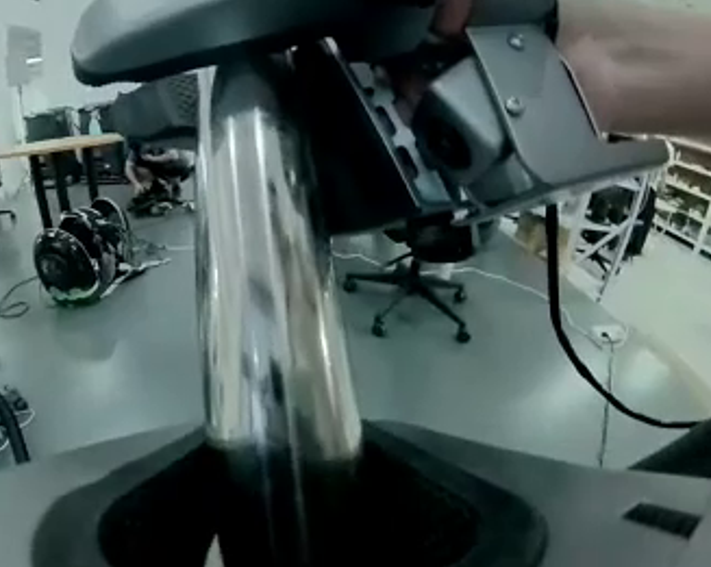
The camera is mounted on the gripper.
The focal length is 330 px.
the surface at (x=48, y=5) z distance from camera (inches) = 94.7
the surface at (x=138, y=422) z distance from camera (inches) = 35.0
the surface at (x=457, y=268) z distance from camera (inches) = 88.2
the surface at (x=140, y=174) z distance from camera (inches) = 111.5
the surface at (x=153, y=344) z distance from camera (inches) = 47.6
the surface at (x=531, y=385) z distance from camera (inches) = 52.3
